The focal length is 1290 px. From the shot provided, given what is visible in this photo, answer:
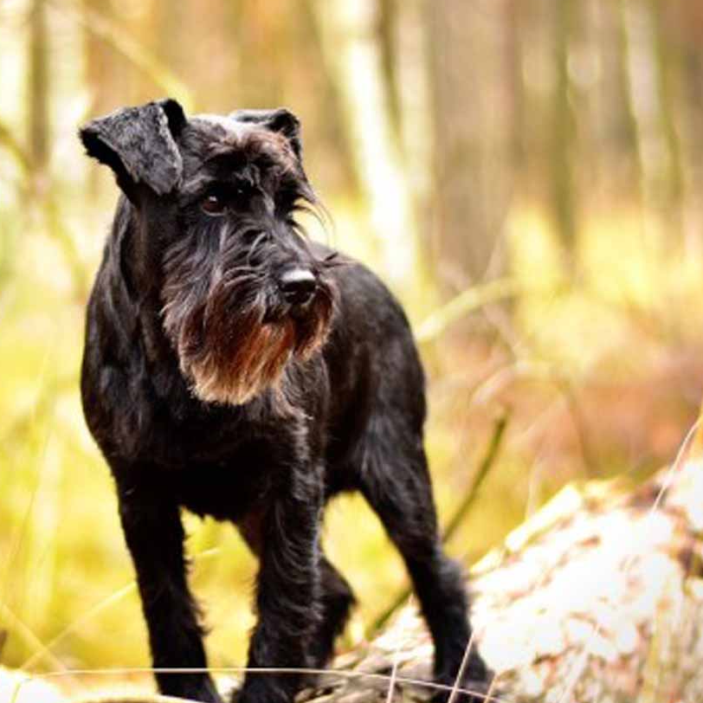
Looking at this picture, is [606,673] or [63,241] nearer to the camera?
[606,673]

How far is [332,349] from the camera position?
3.28 m

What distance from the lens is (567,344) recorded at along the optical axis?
9474 mm

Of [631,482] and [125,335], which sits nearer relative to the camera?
[125,335]

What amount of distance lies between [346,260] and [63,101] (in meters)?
9.69

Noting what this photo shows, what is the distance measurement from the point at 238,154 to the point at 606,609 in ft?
5.20

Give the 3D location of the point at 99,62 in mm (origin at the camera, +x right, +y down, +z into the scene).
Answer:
(-5294, -6079, 26799)

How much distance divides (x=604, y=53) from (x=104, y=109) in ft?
34.9

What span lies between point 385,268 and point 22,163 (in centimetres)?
462

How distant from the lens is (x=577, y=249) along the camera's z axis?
45.3ft

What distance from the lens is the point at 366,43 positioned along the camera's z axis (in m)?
10.3

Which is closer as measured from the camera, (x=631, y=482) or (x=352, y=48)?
(x=631, y=482)

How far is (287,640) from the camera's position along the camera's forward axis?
9.62 feet

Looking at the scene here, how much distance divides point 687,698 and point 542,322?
1711 mm

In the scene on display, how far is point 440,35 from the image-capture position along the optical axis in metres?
9.39

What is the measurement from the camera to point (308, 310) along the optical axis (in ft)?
9.13

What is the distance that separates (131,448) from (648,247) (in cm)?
1032

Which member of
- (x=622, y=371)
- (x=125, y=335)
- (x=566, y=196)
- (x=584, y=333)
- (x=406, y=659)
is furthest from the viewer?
(x=566, y=196)

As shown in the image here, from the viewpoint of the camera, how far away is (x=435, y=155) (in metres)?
9.53

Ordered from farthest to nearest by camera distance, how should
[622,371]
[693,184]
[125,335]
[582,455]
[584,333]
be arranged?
[693,184]
[622,371]
[584,333]
[582,455]
[125,335]

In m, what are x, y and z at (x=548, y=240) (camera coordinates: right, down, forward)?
(2.71, -1.53, 17.73)

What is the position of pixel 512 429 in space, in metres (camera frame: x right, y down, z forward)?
(0.97, 0.47, 7.75)

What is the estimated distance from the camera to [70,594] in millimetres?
5859
